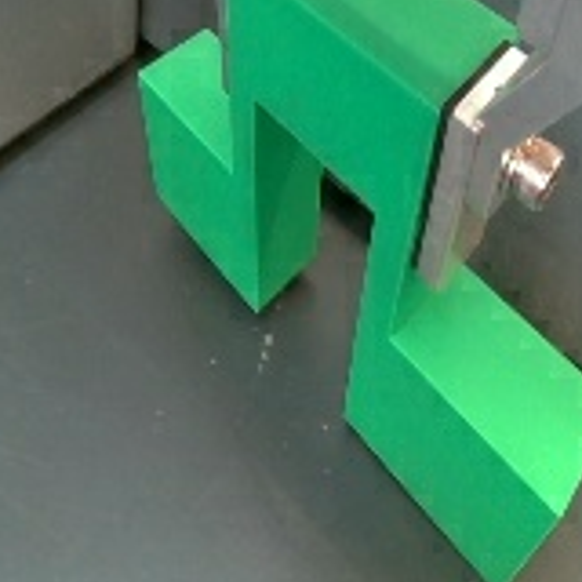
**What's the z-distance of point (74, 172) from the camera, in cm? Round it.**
~25 centimeters

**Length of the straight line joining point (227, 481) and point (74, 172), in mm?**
~134 millimeters

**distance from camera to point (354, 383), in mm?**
~182 millimeters

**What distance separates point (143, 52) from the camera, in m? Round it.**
~0.30 meters

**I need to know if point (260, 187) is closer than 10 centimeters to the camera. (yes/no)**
no

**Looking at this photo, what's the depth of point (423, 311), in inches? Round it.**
~6 inches

